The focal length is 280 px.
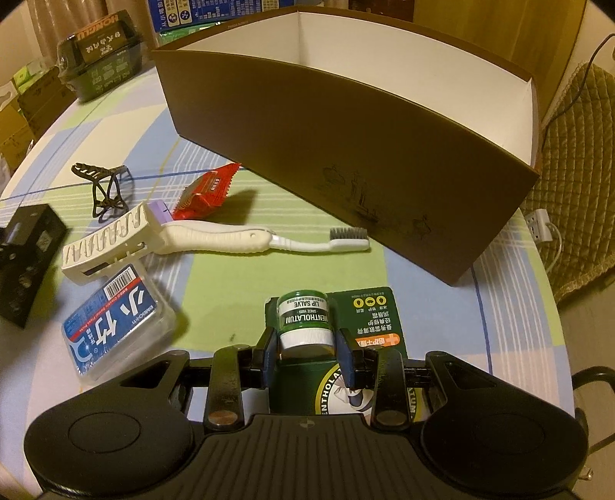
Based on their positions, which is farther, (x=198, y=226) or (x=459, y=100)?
(x=459, y=100)

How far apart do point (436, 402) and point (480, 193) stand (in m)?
0.109

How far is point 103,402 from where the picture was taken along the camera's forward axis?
5.2cm

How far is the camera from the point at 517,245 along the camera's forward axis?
21.6 cm

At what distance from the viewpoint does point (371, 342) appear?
0.173m

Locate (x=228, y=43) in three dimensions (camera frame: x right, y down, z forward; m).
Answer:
(-0.095, -0.270, 0.262)

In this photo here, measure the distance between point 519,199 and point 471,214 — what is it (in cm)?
3.2

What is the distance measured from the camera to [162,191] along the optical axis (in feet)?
0.836

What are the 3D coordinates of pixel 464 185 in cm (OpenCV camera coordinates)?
(8.2, -4.2, 12.9)

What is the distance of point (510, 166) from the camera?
103 mm

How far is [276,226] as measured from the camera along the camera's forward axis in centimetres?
22.7

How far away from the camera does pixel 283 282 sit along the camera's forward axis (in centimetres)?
20.1

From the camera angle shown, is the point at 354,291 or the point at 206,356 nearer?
the point at 206,356

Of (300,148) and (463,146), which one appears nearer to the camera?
(463,146)

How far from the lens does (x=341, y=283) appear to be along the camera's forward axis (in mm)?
200

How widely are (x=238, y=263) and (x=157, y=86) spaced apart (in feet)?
1.420

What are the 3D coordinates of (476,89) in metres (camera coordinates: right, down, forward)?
(0.204, -0.213, 0.253)

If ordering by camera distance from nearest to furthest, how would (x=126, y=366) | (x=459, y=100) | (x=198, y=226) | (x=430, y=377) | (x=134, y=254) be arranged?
(x=430, y=377) → (x=126, y=366) → (x=134, y=254) → (x=198, y=226) → (x=459, y=100)

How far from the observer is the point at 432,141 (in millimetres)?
124

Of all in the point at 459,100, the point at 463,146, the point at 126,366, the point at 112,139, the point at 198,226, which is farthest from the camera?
the point at 112,139

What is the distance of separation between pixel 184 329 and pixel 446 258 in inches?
7.28

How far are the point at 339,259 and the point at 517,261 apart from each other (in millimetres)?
163

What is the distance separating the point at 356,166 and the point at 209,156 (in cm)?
17.8
